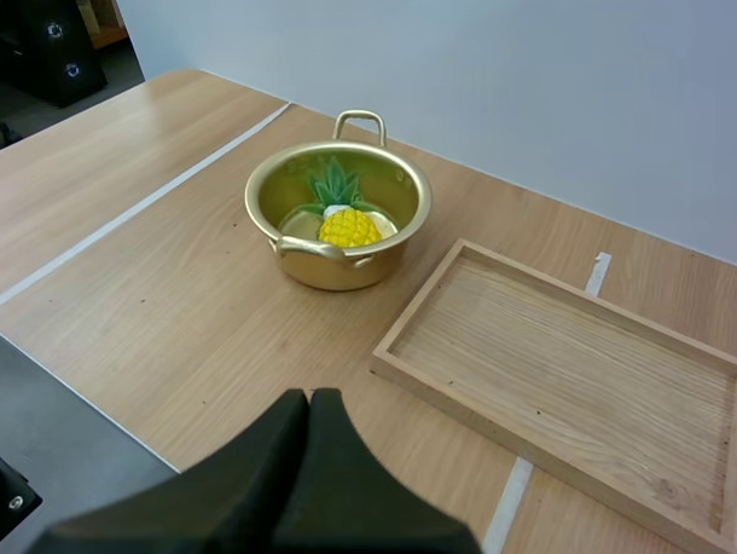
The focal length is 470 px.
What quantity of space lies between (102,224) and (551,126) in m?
0.476

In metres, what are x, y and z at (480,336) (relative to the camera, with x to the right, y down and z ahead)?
(0.093, 0.050, 0.392)

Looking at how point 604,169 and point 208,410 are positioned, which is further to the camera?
point 604,169

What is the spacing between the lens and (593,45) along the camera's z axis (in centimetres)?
42.0

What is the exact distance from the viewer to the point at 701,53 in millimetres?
385

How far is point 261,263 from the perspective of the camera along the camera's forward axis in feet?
1.479

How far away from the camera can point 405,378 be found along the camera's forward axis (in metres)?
0.354

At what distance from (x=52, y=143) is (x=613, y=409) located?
670mm

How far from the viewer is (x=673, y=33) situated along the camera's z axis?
0.386 meters

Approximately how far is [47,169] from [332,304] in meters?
0.389

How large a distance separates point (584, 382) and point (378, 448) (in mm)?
170

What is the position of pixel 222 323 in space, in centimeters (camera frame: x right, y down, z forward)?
(-12.5, 4.0, 40.1)

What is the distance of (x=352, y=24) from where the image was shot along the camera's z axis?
534 millimetres

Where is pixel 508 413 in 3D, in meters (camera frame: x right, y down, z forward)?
(0.103, 0.101, 0.346)

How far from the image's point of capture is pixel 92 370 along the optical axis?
0.364 m

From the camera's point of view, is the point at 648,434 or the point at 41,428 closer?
the point at 648,434

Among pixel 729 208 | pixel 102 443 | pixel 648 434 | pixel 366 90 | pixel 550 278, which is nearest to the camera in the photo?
pixel 648 434

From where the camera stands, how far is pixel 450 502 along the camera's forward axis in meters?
0.309

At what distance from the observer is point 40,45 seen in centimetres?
184.0

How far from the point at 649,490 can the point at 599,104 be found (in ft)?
1.114

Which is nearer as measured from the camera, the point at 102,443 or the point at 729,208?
the point at 729,208

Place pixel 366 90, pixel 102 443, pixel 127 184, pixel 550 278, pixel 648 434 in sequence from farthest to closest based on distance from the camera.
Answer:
pixel 102 443 → pixel 366 90 → pixel 127 184 → pixel 550 278 → pixel 648 434

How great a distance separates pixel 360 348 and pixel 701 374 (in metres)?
0.275
